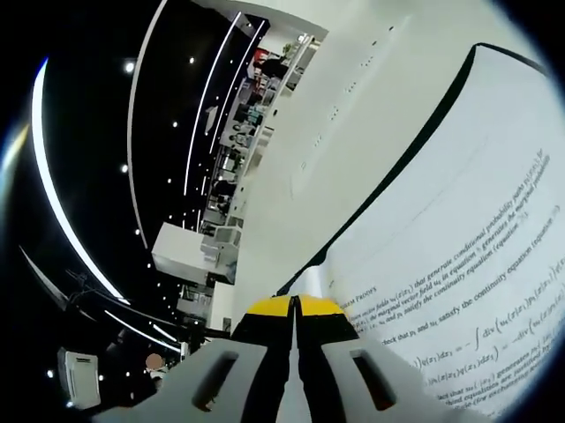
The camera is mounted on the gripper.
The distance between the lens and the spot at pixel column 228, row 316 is 1637 millimeters.
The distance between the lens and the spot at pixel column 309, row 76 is 448 millimeters.
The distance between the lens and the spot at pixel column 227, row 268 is 3874 millimeters.
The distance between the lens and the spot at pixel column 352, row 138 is 153 millimeters.
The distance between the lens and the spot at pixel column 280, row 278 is 220 millimeters.
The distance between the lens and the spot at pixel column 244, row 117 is 4949 millimeters.
